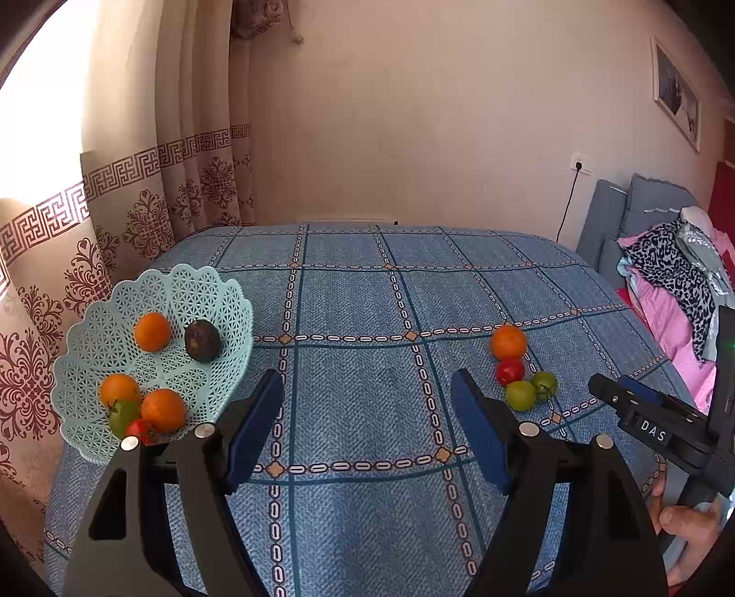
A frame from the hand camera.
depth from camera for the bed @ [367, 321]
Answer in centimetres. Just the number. 29.9
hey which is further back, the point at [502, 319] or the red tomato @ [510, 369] point at [502, 319]
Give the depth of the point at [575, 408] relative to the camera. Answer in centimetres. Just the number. 21.5
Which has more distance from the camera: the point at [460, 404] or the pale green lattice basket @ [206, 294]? pale green lattice basket @ [206, 294]
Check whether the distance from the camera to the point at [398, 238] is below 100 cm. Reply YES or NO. YES.
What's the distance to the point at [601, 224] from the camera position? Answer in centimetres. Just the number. 108.4
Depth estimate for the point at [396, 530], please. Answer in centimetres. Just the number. 14.2
